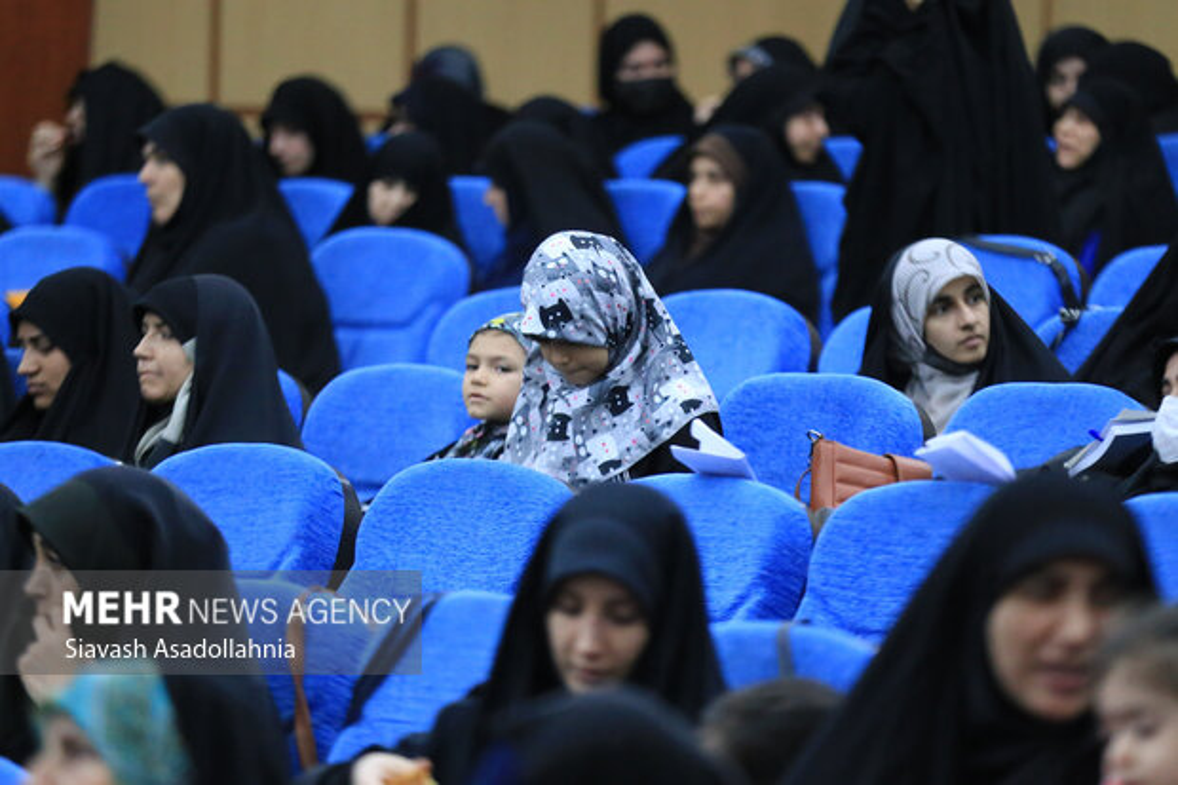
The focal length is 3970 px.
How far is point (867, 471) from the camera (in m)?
7.41
